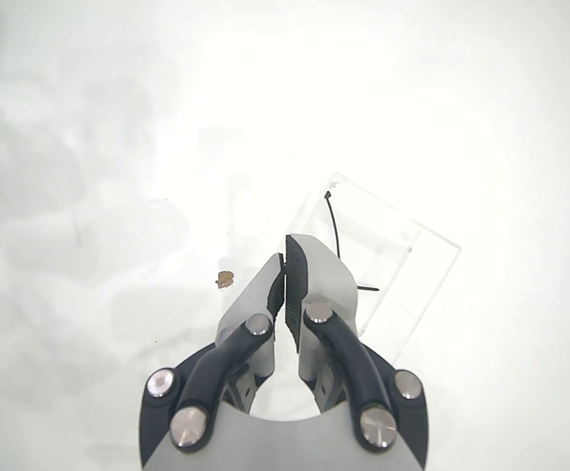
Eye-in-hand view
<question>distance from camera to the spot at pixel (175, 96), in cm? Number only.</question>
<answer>16.9</answer>
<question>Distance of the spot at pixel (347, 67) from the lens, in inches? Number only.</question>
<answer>6.9</answer>
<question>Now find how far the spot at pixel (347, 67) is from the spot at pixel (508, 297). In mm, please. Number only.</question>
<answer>228</answer>
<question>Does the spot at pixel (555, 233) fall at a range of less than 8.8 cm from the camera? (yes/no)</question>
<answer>no</answer>
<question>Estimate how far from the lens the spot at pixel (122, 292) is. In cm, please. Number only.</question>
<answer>18.0</answer>
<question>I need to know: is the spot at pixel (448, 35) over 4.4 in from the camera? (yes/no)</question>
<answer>yes</answer>
